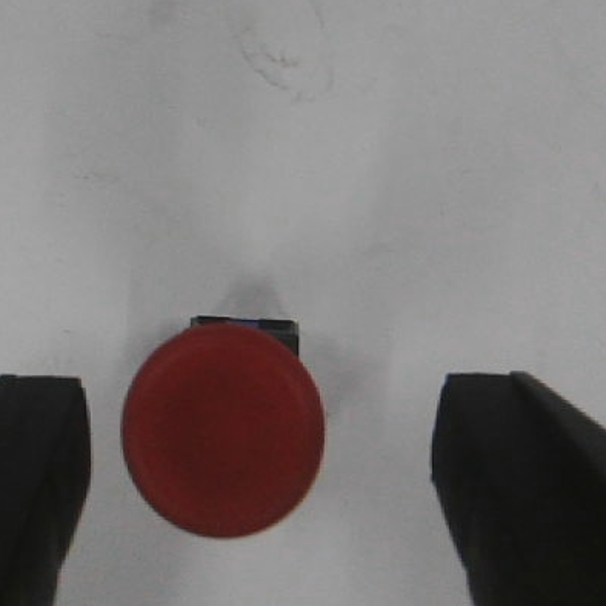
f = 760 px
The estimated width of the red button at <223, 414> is 3.8 centimetres.
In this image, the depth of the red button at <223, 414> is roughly 14.2 centimetres.
